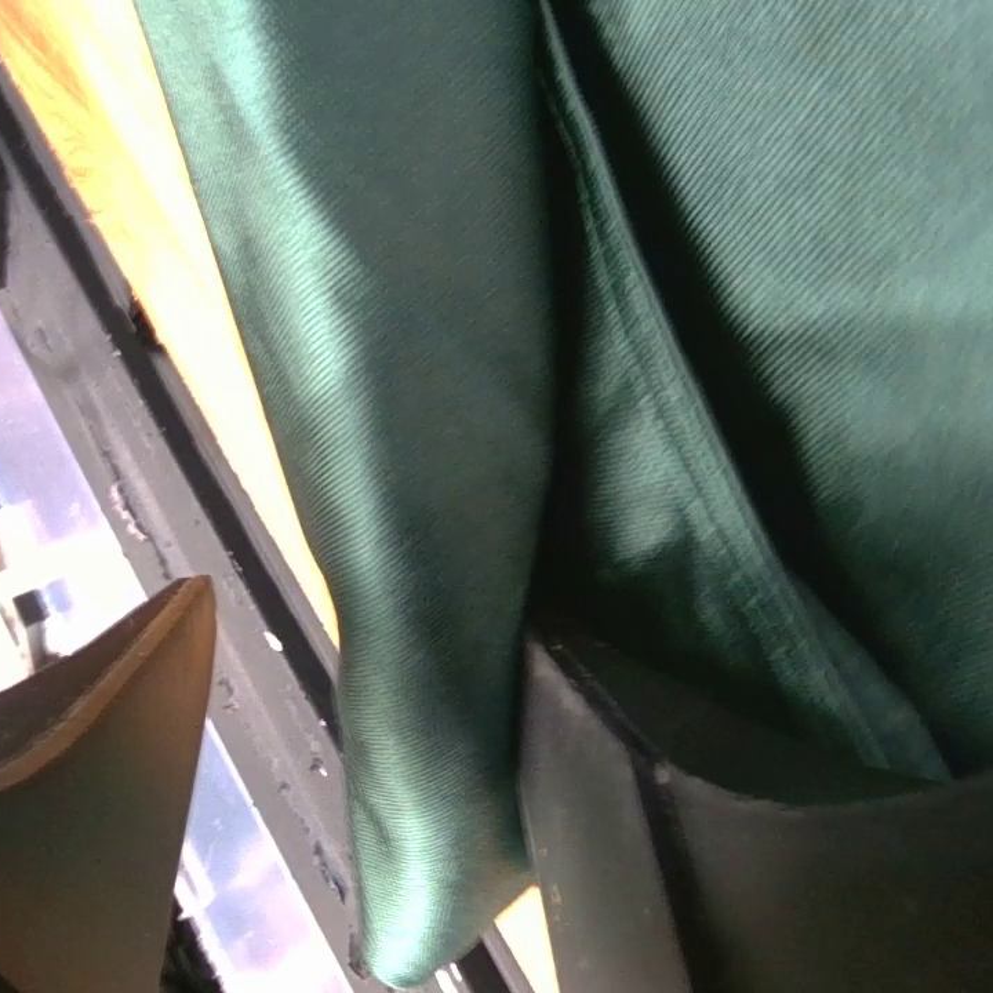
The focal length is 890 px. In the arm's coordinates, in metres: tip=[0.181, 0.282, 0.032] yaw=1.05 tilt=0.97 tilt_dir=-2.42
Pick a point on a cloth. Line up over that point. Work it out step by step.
Cloth: pixel (746, 291)
Going straight down, the gripper lands at: (463, 546)
Gap right in the picture ~ 0.044 m
Gap up in the picture ~ 0.062 m
Picture right, in the arm's axes = (cos(yaw), sin(yaw)) = (cos(1.05), sin(1.05)) = (0.498, 0.867)
Picture up, in the arm's axes = (-sin(yaw), cos(yaw)) = (-0.867, 0.498)
Move = gap right * picture right + gap up * picture up = 0.044 * (0.498, 0.867) + 0.062 * (-0.867, 0.498) = (-0.032, 0.069) m
New position = tip + move = (0.181, 0.282) + (-0.032, 0.069) = (0.149, 0.351) m
Length of the move = sqrt((-0.032)**2 + 0.069**2) = 0.076 m
Lined up to begin with (within 0.02 m)? 0.076 >= 0.02, so no
